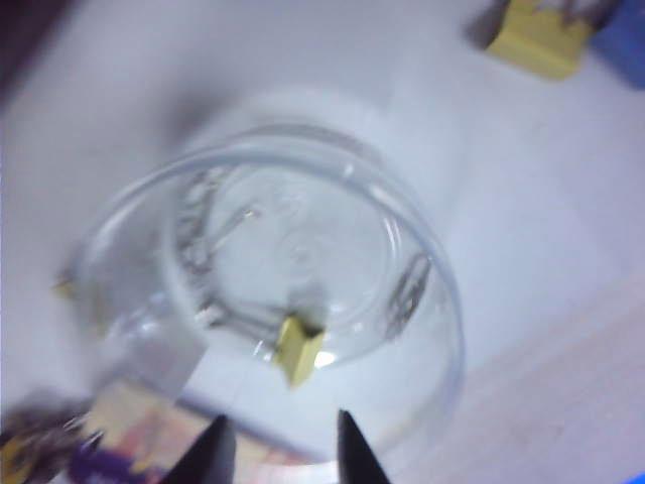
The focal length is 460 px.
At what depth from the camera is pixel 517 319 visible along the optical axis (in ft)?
0.573

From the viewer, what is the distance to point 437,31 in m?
0.140

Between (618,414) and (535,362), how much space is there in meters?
0.059

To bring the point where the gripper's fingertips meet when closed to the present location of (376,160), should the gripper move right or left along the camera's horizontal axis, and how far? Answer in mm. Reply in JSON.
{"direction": "right", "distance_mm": 25}

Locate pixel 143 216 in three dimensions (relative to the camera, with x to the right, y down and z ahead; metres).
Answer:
(-0.070, -0.010, 0.170)

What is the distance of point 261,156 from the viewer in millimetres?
158

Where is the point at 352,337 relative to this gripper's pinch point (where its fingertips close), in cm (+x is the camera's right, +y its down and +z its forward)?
(1.8, 0.0, 8.7)

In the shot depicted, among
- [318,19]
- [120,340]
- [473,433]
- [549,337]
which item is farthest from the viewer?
[473,433]

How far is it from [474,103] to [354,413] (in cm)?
13.2

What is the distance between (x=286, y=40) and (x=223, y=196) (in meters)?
0.057

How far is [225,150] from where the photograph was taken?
0.159 meters

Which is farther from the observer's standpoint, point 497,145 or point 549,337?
point 549,337

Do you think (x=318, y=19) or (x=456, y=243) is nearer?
(x=318, y=19)

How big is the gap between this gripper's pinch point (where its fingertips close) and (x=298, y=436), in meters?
0.117

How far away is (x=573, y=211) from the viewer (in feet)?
0.517

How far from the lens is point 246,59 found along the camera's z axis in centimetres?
14.7

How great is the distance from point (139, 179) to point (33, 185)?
40 millimetres

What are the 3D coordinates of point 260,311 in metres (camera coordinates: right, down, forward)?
(-0.028, 0.027, 0.181)

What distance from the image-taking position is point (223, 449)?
0.087 m

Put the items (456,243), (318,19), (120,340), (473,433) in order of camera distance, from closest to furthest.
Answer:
(318,19) < (456,243) < (120,340) < (473,433)

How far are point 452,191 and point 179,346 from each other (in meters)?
0.125

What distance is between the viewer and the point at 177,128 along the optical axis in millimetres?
157

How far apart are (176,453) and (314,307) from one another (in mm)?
93

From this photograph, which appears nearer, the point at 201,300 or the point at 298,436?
the point at 201,300

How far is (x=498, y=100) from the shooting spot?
0.479ft

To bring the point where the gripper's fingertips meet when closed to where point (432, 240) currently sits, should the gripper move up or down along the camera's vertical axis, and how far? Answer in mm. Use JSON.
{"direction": "up", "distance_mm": 39}

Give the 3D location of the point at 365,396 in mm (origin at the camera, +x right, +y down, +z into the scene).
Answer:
(14, 64, 192)
